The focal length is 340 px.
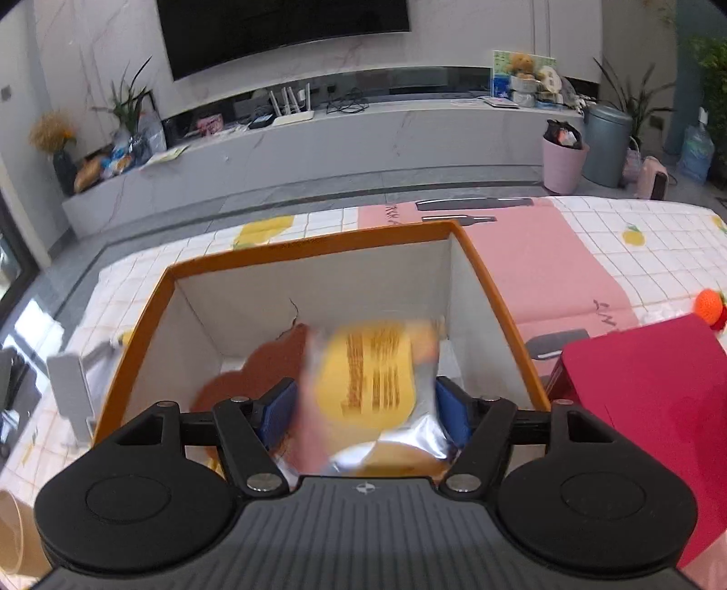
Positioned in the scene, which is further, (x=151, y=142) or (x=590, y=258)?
(x=151, y=142)

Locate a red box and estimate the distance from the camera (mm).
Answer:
(644, 400), 102 mm

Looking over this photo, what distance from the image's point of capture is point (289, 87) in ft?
4.69

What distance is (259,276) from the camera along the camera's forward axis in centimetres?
23.1

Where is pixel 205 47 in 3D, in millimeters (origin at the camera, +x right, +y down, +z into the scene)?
(-782, -1251, 1166)

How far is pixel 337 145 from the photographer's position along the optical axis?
1.46m

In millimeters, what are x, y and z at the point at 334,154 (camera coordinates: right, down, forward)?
(-144, -698, 1487)

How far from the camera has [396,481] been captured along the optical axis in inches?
2.38

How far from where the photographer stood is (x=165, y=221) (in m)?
1.54

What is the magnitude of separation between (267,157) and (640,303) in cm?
158.5

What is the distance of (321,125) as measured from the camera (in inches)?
54.41

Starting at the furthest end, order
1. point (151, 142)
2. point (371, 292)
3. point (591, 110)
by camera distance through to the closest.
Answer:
point (151, 142) → point (591, 110) → point (371, 292)

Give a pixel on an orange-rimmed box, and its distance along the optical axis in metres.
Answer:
[317, 247], 0.221 metres

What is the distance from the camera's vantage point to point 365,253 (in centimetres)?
22.5

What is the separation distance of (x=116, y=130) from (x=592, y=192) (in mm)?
2660

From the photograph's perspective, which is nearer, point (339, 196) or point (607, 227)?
point (607, 227)

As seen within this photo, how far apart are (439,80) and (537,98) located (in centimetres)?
53.8

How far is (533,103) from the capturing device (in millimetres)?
1367

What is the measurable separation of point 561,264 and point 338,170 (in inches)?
54.78
